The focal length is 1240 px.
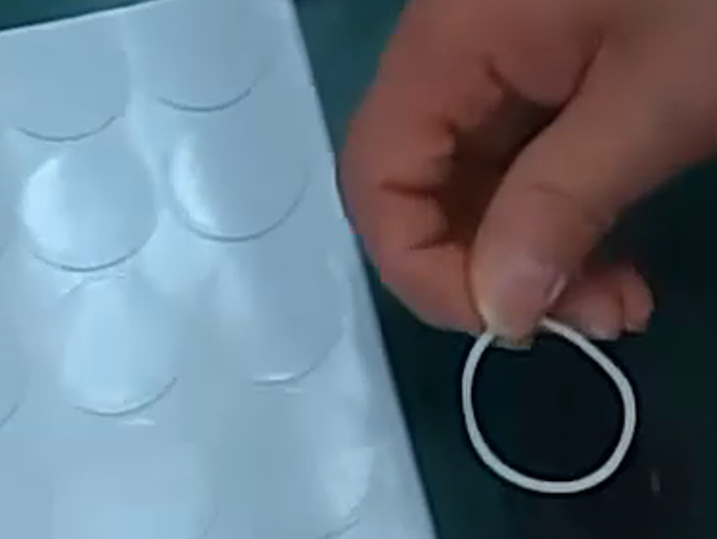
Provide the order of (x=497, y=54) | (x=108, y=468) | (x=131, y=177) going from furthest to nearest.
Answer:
(x=131, y=177)
(x=108, y=468)
(x=497, y=54)

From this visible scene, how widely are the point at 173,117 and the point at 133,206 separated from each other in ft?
0.097

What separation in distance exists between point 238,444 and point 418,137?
101mm

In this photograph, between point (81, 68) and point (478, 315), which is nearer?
point (478, 315)

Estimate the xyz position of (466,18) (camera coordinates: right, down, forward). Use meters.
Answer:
(0.021, -0.050, 0.247)

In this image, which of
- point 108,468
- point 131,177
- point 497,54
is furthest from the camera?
point 131,177

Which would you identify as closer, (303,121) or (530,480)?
(530,480)

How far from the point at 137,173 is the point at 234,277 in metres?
0.042

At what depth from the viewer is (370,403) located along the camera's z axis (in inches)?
12.49

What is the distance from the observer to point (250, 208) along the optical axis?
1.098 ft

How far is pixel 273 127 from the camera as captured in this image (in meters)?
0.344

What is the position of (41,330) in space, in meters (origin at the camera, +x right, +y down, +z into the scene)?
(-0.083, 0.016, 0.318)

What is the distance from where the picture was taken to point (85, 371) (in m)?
0.316

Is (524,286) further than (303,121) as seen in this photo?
No

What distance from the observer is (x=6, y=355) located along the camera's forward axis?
12.39 inches

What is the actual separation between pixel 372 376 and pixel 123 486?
0.069 m

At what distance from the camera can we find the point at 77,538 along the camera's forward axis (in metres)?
0.298

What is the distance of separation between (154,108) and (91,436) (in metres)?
0.096

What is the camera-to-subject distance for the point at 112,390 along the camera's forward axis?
31.5cm

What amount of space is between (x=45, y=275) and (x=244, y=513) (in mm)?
83

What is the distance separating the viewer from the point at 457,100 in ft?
0.825

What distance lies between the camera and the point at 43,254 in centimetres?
32.6

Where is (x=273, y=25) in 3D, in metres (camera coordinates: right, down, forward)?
(-0.025, -0.071, 0.358)
